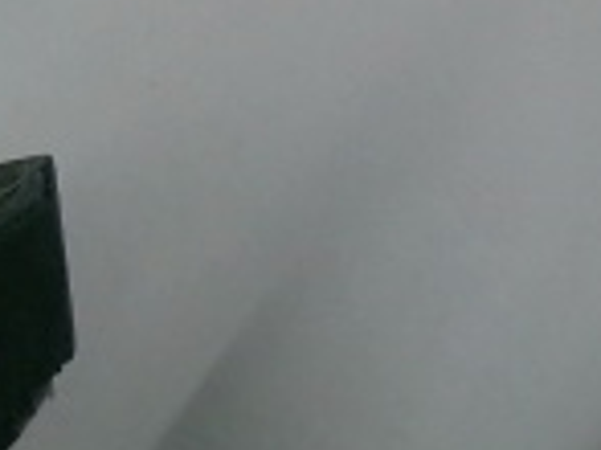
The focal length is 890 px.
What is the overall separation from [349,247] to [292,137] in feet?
0.070

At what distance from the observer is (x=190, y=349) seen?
0.420 feet

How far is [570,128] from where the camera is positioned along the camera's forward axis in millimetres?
141

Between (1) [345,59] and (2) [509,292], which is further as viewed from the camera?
(1) [345,59]

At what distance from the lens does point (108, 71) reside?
15.0 centimetres

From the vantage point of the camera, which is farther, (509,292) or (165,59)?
(165,59)

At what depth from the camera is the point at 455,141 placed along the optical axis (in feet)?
0.463

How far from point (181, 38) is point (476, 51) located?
0.165 feet

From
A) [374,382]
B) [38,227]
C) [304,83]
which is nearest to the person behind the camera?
[38,227]

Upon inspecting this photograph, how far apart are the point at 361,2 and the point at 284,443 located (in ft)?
0.251

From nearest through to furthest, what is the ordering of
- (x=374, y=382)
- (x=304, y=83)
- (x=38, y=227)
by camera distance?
(x=38, y=227) → (x=374, y=382) → (x=304, y=83)

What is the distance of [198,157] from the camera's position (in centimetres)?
14.2

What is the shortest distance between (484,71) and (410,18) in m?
0.017

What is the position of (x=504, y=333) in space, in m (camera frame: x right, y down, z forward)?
(0.029, 0.015, 0.126)

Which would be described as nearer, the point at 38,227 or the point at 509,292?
the point at 38,227

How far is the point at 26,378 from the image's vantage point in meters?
0.086

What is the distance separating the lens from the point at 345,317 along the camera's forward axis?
129mm

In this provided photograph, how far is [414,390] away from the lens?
124 millimetres

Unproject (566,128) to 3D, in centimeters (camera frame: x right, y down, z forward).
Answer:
(4.4, -1.6, 14.1)

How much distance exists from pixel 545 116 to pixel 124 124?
0.223 feet

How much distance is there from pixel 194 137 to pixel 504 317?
5.6 cm

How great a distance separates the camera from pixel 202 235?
0.136 metres

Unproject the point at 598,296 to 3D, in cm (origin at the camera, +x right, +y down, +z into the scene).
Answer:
(4.4, 1.1, 12.8)
